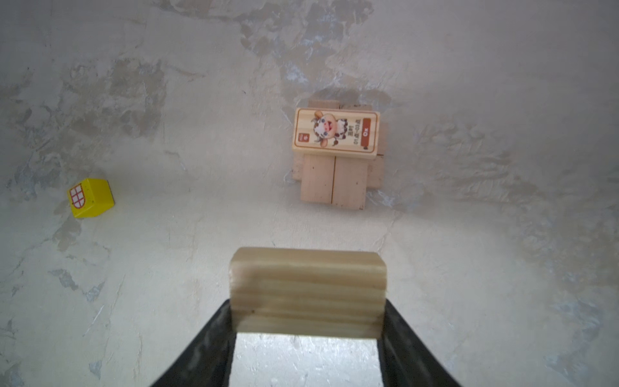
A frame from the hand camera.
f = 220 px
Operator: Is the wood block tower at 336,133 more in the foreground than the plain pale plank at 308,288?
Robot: Nope.
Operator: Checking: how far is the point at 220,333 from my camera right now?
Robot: 7.7 centimeters.
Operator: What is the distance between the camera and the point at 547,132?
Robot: 17.0 centimeters.
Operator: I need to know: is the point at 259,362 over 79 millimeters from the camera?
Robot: Yep.
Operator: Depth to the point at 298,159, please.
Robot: 18.6 centimeters.
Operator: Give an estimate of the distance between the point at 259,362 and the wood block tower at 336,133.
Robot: 19.8 centimeters.
